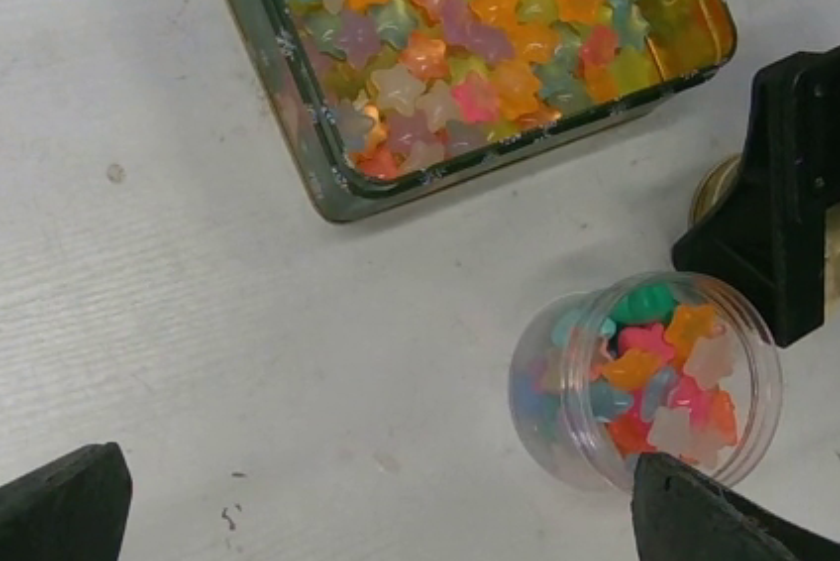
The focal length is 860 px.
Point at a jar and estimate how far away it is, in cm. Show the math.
Position in the image: (539, 403)
Edges: (509, 392), (779, 371)
Size in pixels = √((779 − 509)² + (392 − 371)²) = 271 px
Physical size ≈ 10.3 cm
Distance = focal length × physical size ÷ size in pixels = 860 × 10.3 ÷ 271 = 32.7 cm
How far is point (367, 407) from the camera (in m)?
0.327
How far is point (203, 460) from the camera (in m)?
0.307
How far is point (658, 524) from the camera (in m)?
0.134
